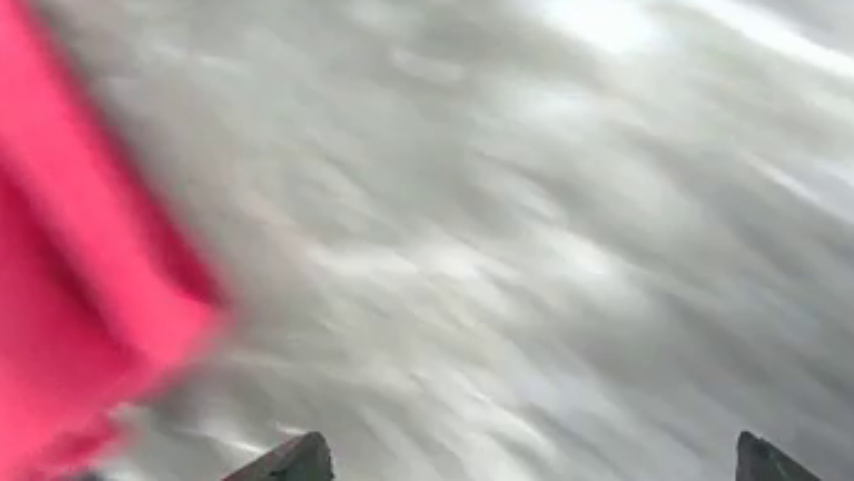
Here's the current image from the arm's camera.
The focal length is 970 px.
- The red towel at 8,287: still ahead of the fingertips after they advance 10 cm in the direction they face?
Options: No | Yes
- No
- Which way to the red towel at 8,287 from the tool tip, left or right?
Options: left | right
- left
